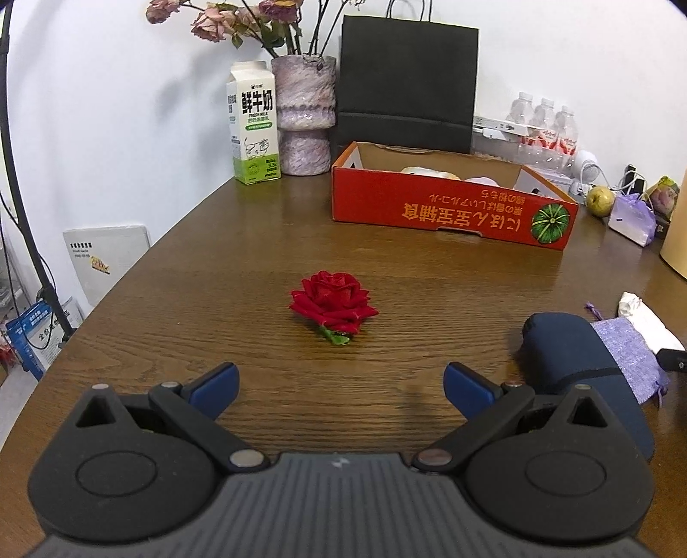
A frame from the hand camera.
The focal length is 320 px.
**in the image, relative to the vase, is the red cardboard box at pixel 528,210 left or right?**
Right

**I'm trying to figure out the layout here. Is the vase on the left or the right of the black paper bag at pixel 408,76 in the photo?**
Left

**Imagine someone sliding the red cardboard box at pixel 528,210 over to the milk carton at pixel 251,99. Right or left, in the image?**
Left

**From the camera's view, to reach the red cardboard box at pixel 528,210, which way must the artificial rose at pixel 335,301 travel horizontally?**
Right

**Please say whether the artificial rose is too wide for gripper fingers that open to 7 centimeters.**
Nope

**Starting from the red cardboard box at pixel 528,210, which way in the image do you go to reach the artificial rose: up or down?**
Down

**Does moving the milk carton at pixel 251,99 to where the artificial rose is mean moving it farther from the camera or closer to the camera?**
Closer

